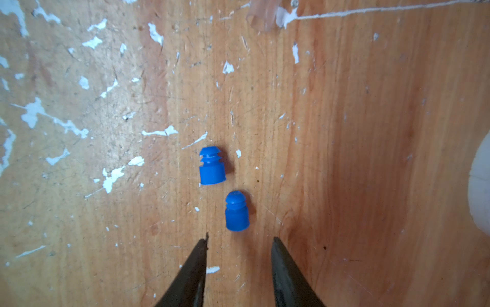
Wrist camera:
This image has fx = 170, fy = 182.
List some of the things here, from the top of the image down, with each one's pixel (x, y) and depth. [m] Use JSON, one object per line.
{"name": "clear plastic tube", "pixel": [260, 16], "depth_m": 0.104}
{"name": "blue plastic plug", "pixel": [212, 172], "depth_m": 0.105}
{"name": "blue plastic plug", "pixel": [236, 212], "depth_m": 0.113}

